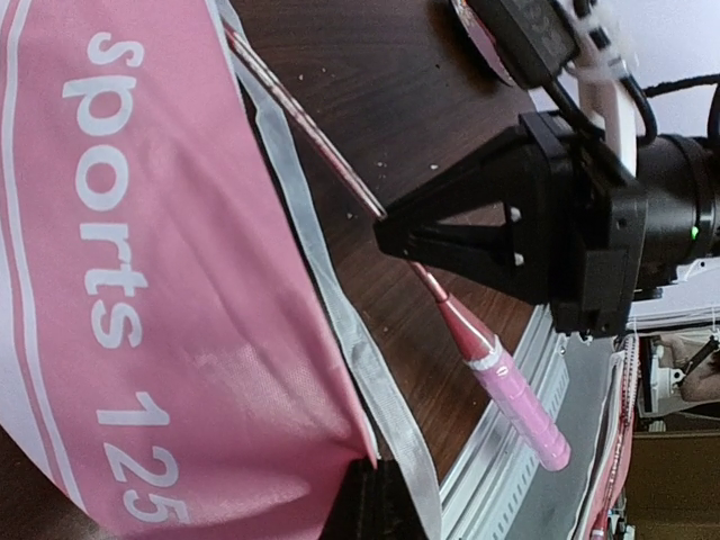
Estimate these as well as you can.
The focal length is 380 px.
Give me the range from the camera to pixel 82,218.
Around 10.1 centimetres
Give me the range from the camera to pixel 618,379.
Around 59.2 centimetres
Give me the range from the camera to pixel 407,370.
Around 22.8 centimetres
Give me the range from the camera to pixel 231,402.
Around 12.6 centimetres
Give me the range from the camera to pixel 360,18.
Around 25.1 centimetres
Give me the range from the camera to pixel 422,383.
Around 23.6 centimetres
